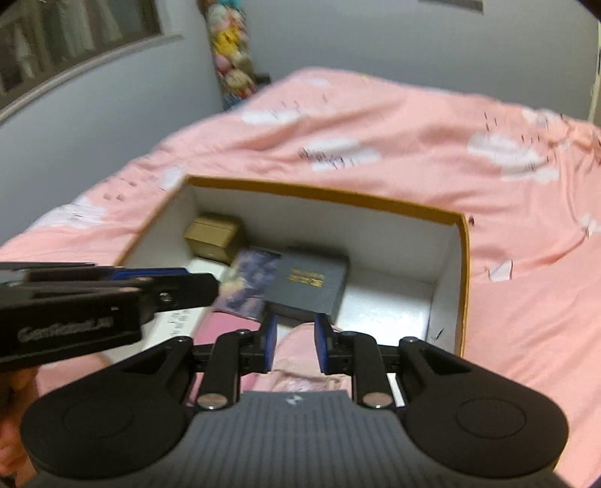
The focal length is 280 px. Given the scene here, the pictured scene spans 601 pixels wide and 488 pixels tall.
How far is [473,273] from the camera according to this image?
29.7 centimetres

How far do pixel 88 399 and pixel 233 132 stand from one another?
0.592m

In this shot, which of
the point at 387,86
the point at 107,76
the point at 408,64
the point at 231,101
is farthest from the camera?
the point at 231,101

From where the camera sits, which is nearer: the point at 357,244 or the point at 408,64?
the point at 357,244

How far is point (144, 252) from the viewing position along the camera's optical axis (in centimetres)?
26.9

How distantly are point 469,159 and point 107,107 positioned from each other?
5.216 ft

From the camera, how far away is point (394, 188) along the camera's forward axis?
15.52 inches

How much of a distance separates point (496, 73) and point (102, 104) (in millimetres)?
2264

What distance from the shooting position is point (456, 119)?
46.1 centimetres

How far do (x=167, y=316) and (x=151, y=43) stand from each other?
1.748 metres

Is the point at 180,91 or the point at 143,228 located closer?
the point at 143,228

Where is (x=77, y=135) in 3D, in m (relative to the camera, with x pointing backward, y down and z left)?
(-0.994, -0.585, 1.077)

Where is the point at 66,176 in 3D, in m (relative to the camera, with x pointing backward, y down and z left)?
(-1.009, -0.380, 1.123)

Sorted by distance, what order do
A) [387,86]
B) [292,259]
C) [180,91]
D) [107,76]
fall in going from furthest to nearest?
1. [180,91]
2. [107,76]
3. [387,86]
4. [292,259]

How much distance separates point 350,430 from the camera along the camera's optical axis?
0.153 feet

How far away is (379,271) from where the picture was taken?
1.034 ft

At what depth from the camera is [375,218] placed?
25.4cm

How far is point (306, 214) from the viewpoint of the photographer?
0.286 m

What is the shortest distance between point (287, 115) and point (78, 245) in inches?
20.56

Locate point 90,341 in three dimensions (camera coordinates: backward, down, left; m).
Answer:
(-0.068, 0.028, 0.064)

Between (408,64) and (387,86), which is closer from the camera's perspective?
(387,86)

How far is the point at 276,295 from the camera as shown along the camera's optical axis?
28.8cm

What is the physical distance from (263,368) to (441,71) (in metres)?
1.927
